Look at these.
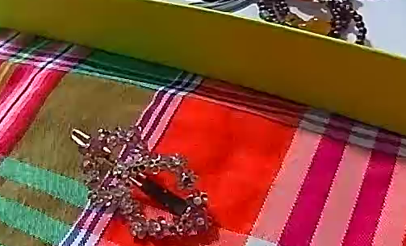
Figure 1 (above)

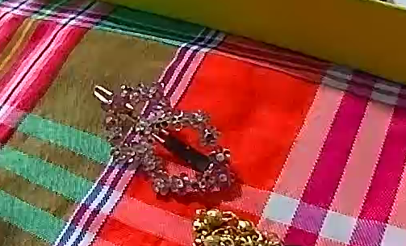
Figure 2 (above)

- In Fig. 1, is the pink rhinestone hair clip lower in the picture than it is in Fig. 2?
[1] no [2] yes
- 2
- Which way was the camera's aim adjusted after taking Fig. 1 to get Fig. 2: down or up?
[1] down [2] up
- 1
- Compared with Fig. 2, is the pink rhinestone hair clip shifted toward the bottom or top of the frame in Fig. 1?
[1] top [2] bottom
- 2
